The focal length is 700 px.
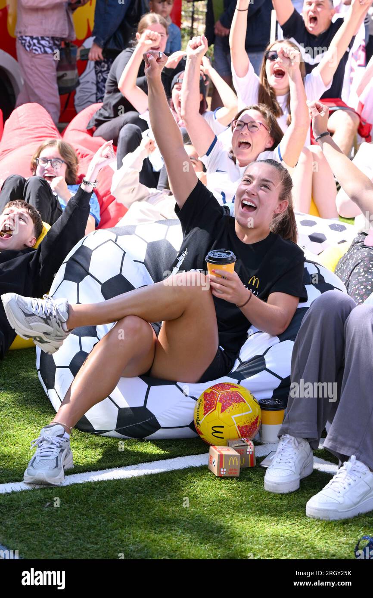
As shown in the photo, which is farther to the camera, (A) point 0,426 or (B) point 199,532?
(A) point 0,426

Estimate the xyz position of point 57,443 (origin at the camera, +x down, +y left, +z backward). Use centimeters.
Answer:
(52, 46, -251)

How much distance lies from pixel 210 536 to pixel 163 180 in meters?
3.26

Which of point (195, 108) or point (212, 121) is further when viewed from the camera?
point (212, 121)

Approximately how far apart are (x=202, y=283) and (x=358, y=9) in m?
2.65

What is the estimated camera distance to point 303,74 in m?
4.90

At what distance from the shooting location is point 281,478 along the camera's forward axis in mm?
2439

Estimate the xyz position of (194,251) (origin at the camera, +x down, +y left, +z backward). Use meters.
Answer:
(-0.21, -0.04, -3.05)

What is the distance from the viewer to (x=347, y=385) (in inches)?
91.7

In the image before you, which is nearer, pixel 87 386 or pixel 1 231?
pixel 87 386

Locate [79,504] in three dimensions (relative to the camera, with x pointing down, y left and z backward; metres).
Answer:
(0.68, 0.35, -2.32)

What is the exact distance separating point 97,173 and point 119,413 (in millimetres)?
1351

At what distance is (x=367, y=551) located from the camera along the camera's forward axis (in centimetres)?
201

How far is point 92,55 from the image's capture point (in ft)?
23.6

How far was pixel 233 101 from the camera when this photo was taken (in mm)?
5215

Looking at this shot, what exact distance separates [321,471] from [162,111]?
1.61 m

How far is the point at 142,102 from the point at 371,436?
165 inches

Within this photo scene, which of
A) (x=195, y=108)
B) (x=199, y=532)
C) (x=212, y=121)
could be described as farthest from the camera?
(x=212, y=121)

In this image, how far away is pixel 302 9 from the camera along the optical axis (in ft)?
22.6

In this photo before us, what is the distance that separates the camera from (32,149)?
5637mm

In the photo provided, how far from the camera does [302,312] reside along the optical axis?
3.17m

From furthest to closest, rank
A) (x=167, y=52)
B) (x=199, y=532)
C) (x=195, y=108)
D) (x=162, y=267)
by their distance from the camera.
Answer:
(x=167, y=52) → (x=195, y=108) → (x=162, y=267) → (x=199, y=532)

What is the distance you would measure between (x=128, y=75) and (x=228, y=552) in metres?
4.44
